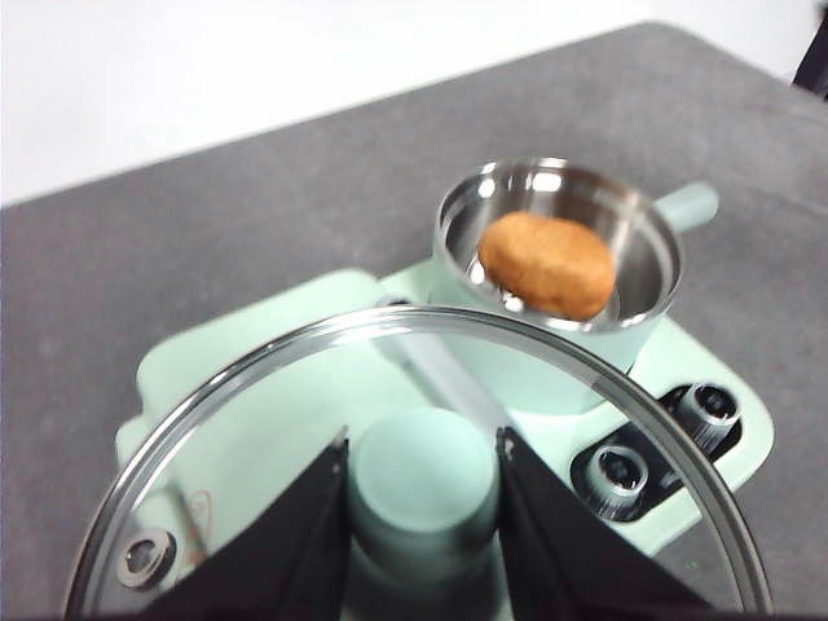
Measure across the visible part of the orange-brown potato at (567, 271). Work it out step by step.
Actual size ≈ 9.2 cm
Endpoints: (477, 251), (616, 283)
Size in the image = √((616 − 477)² + (283 − 251)²) = 143 px
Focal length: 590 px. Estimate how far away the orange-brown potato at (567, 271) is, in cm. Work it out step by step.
Depth = focal length × actual size / size in the image = 590 × 9.2 / 143 = 38.0 cm
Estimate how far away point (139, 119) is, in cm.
58.7
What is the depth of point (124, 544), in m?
0.139
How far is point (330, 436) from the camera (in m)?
0.176
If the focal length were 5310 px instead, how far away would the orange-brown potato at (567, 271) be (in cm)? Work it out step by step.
Depth = focal length × actual size / size in the image = 5310 × 9.2 / 143 = 341.6 cm
